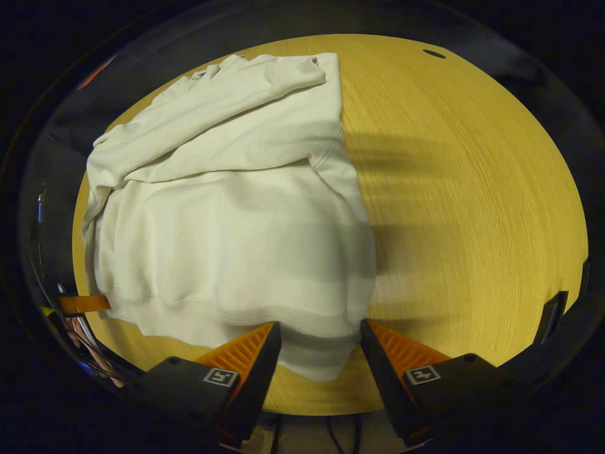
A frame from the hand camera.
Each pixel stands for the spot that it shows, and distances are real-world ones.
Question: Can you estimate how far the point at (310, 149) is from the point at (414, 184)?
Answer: 9.0 cm

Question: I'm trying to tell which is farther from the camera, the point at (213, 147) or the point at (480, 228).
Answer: the point at (213, 147)

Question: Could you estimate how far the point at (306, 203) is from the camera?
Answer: 13.9 cm

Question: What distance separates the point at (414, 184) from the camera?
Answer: 14.4 cm

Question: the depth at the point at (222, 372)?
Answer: 6.4 cm

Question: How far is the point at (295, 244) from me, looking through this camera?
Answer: 13.3 cm

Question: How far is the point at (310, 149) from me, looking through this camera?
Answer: 14.5 cm

